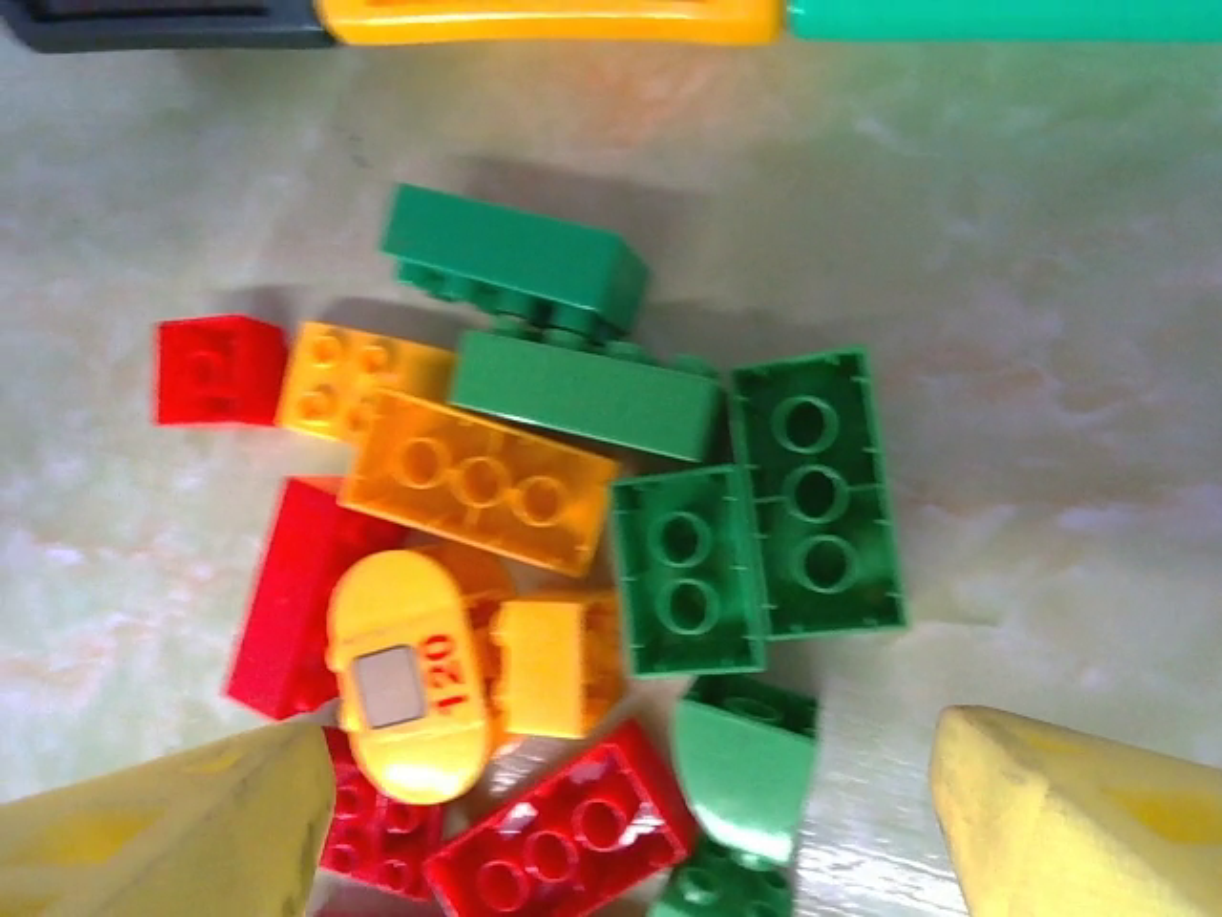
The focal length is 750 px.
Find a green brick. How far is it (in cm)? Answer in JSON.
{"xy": [804, 428], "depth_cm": 17.5}
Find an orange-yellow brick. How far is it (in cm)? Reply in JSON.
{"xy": [440, 469], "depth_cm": 19.2}
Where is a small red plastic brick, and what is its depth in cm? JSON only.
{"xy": [608, 822], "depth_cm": 18.2}
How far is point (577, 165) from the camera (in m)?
0.211
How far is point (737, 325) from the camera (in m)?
0.197
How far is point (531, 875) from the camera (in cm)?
18.6
